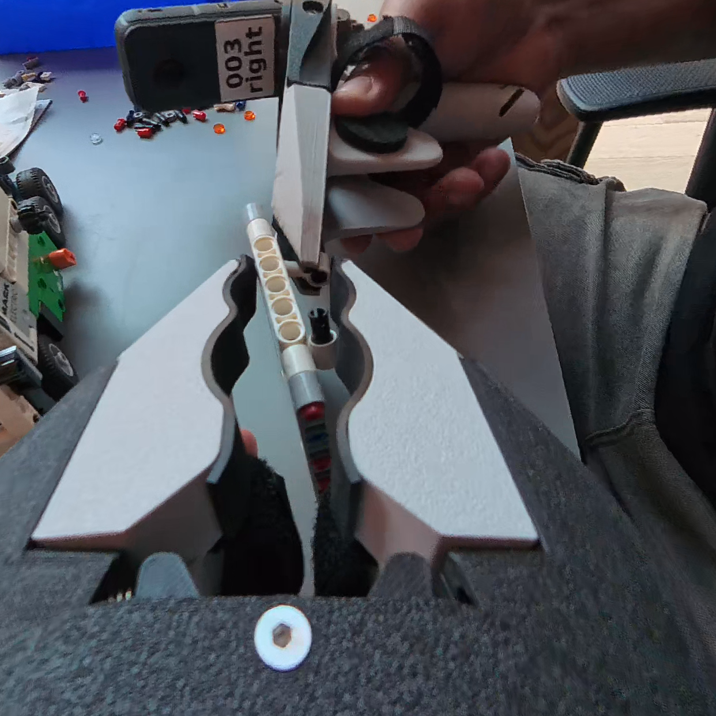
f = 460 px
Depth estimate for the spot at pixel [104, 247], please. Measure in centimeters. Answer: approx. 25.2 centimeters
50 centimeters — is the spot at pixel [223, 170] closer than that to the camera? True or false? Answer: true
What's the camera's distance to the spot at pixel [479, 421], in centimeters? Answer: approx. 8.7 centimeters
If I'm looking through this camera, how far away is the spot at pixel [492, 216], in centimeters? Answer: approx. 25.5 centimeters
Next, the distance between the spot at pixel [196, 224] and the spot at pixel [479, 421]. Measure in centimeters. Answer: approx. 22.9 centimeters
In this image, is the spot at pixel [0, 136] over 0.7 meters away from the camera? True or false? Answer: false
